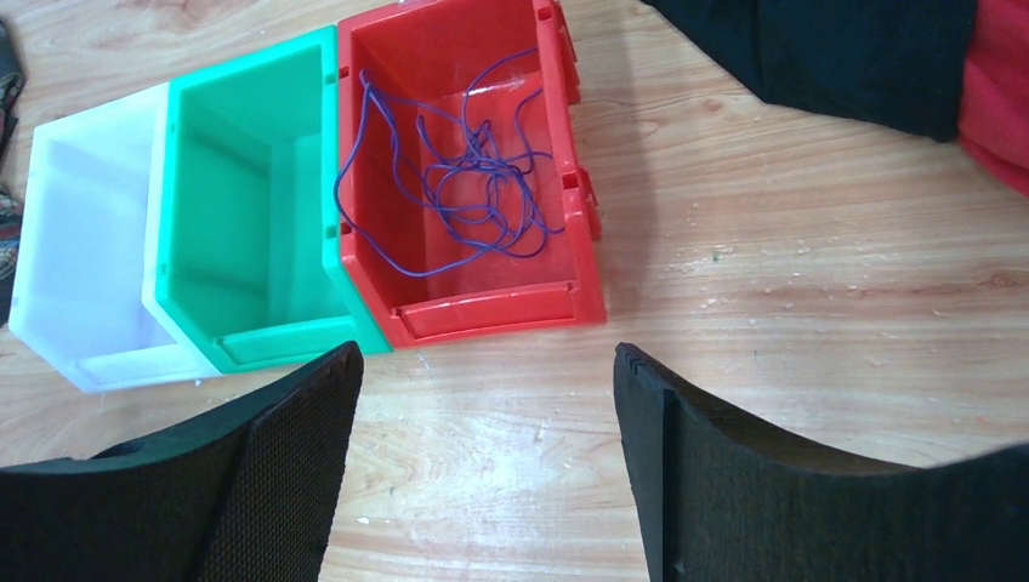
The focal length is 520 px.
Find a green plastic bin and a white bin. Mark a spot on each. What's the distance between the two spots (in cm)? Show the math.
Green plastic bin: pixel (255, 291), depth ≈ 34.9 cm
White bin: pixel (84, 321), depth ≈ 35.6 cm
Offset in the image plane ≈ 12.4 cm
Depth offset = 35.6 − 34.9 = 0.7 cm
Straight-line distance = √(offset in the image plane² + depth offset²) = √(12.4² + 0.7²) = 12.4 cm
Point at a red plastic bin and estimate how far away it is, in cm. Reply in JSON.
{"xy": [426, 45], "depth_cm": 29.9}
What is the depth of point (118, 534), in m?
0.056
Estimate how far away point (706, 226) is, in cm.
28.4
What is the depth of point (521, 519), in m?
0.283
